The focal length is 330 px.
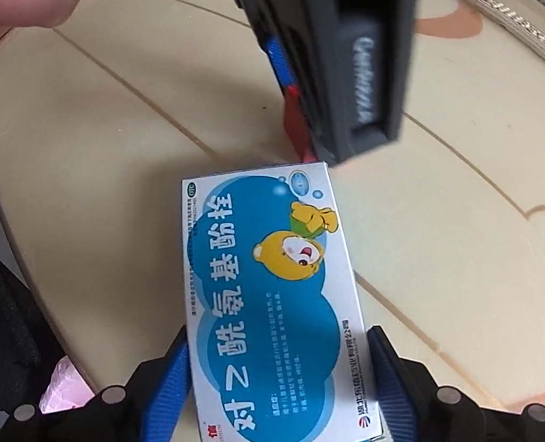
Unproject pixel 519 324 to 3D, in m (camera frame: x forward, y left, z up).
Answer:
(0.122, -0.123, -0.049)

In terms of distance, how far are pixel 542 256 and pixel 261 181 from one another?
160mm

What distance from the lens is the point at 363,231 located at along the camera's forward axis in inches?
5.72

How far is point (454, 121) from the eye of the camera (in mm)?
178

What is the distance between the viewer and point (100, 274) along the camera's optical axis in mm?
138

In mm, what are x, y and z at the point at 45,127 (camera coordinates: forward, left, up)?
(185, 161, 70)

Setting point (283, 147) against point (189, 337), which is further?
point (283, 147)

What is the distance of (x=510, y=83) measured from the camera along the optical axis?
20.3 centimetres

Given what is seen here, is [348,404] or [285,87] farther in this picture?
[285,87]

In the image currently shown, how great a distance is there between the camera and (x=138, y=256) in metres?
0.142

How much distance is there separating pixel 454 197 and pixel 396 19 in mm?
133

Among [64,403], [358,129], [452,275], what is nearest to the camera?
[358,129]

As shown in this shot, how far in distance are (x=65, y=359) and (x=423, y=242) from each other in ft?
1.222

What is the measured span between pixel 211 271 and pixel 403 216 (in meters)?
0.094

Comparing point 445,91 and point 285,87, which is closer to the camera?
point 285,87

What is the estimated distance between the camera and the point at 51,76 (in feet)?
0.701

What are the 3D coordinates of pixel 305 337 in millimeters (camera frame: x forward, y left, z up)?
(99, -10, -37)

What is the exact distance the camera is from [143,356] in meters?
0.122

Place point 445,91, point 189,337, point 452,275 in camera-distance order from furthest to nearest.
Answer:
point 445,91 > point 452,275 > point 189,337

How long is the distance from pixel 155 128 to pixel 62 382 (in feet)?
1.027

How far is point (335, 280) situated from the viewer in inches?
4.28

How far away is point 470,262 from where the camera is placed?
137 mm

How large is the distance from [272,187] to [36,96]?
0.228 meters
